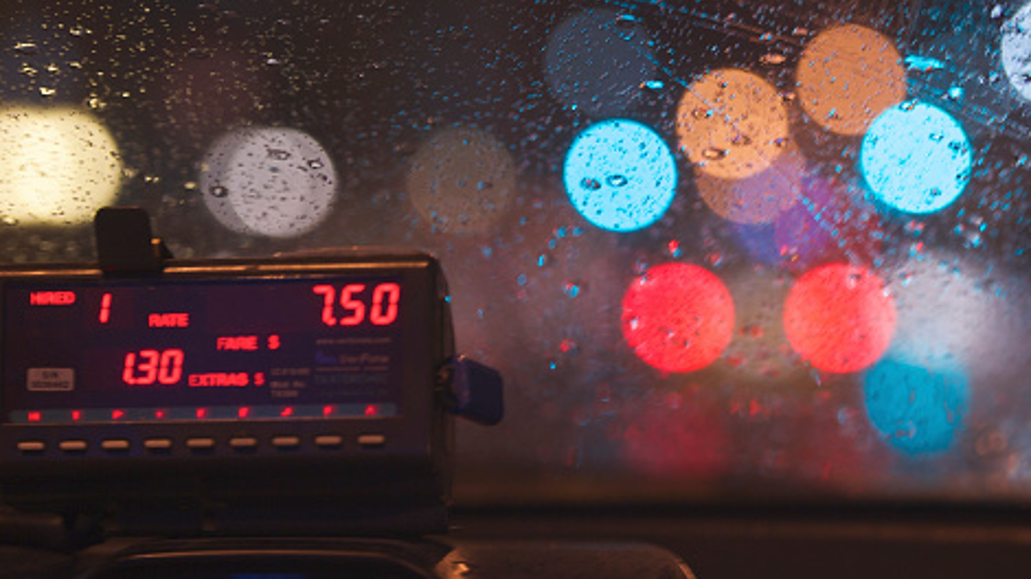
- the digital readout measured length: 146 mm
